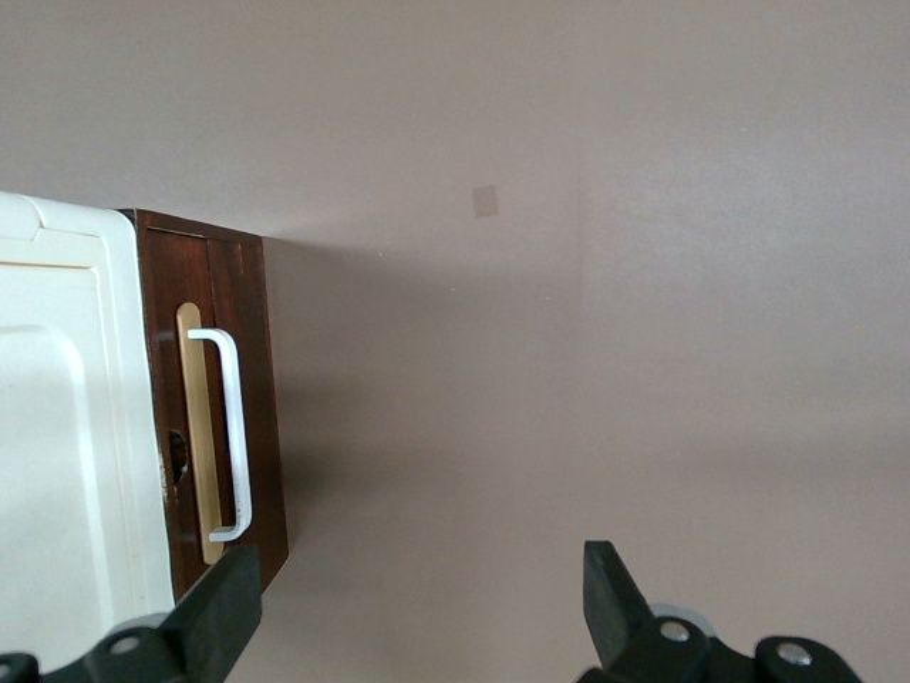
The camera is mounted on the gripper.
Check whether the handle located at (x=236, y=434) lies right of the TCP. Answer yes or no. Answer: No.
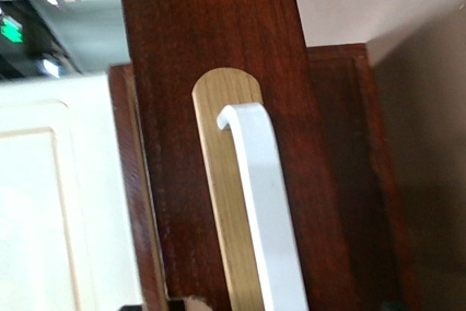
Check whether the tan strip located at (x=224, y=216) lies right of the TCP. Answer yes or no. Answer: No.
